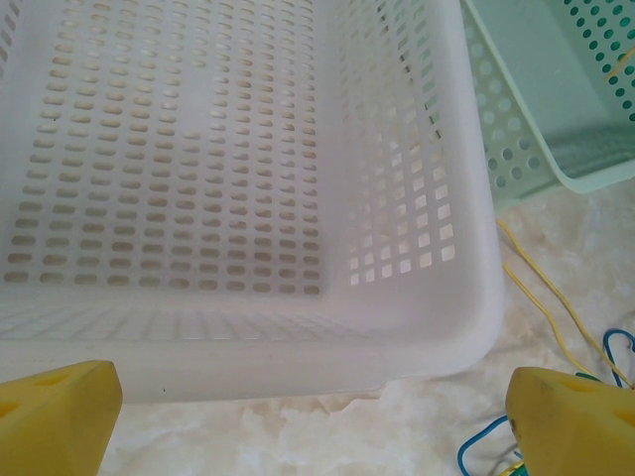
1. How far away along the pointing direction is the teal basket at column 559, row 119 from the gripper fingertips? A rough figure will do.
0.33 meters
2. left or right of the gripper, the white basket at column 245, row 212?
Left
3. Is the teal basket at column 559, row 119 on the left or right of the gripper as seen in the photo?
Right
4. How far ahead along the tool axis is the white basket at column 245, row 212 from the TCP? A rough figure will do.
0.16 meters
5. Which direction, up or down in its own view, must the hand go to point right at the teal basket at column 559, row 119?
Up
